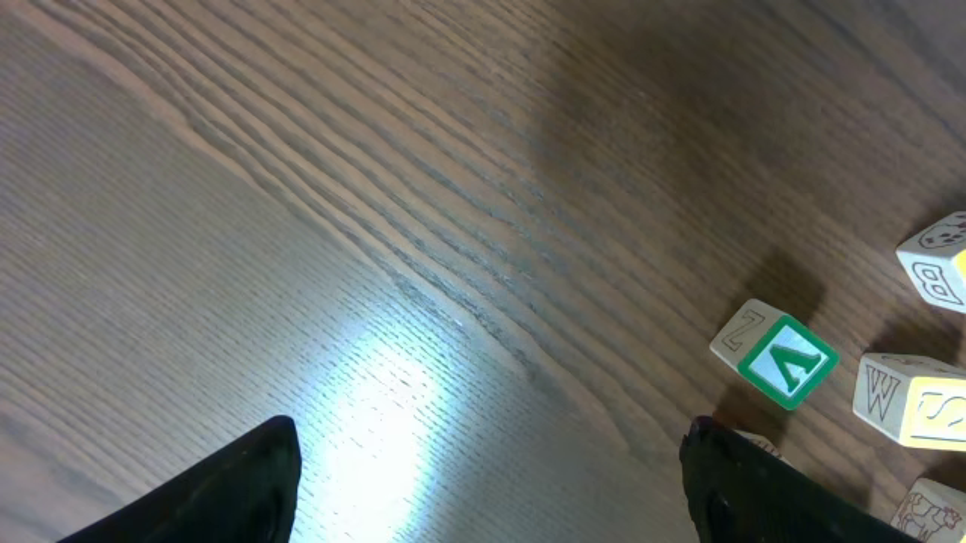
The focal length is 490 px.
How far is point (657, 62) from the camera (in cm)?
20.9
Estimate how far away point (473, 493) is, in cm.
24.9
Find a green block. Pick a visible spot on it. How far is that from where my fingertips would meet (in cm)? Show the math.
Where the fingertips would meet: pixel (481, 445), depth ≈ 9.5 cm
Green block: pixel (793, 359), depth ≈ 19.4 cm
Forward = object depth - fingertip depth = 19.4 - 9.5 = 9.9 cm
Right of the fingertips ≈ 12.3 cm
Down from the fingertips ≈ 0.1 cm
Total distance = √(forward² + right² + down²) = √(9.9² + 12.3² + 0.1²) = 15.8 cm
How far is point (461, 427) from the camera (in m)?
0.243
